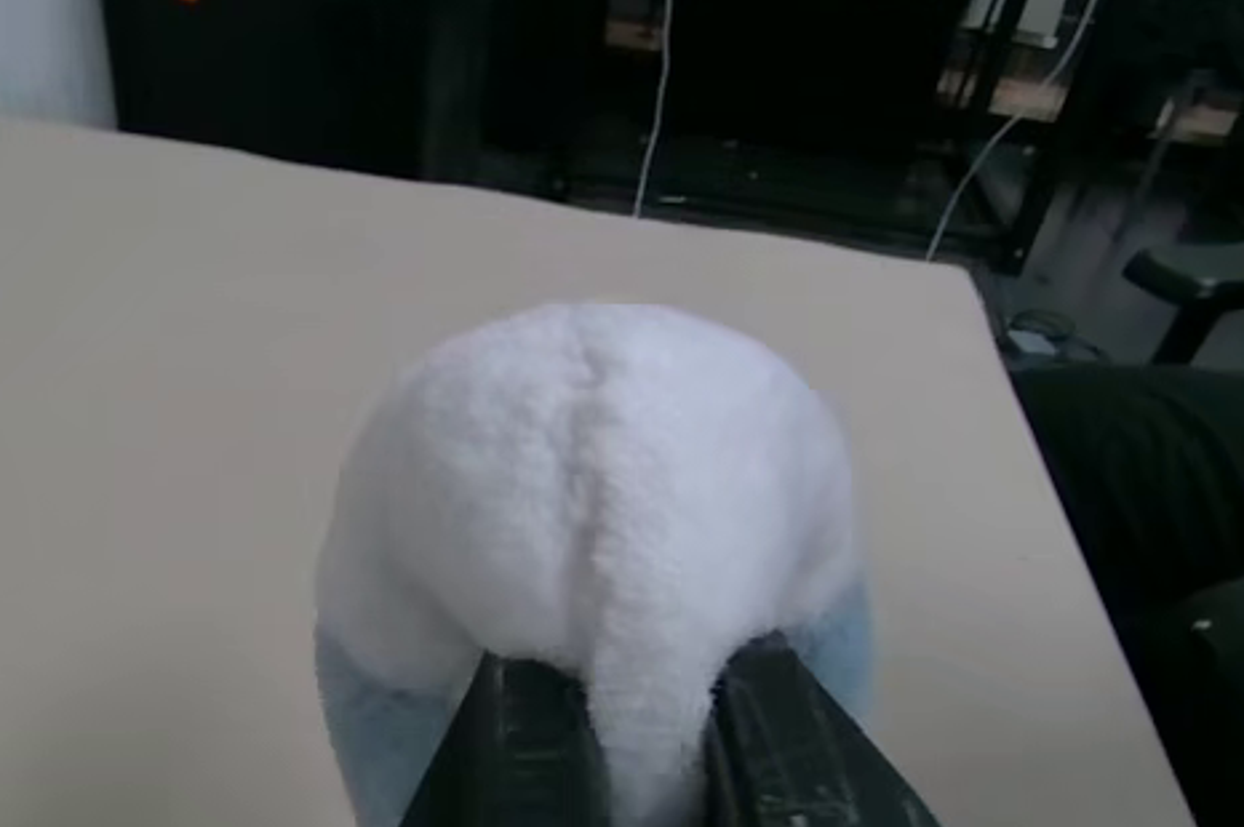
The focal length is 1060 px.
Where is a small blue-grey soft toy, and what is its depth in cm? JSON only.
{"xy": [601, 492], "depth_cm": 7.6}
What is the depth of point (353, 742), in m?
0.11
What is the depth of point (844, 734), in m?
0.07
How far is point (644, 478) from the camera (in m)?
0.08
